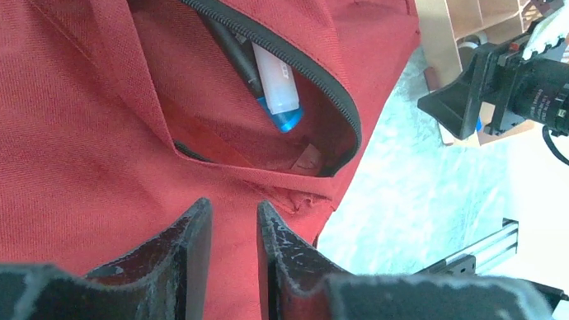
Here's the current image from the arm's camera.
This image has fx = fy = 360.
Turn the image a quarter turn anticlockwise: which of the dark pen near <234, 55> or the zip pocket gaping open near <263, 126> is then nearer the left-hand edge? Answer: The dark pen.
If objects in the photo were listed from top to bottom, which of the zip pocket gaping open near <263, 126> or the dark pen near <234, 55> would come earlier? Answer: The dark pen.
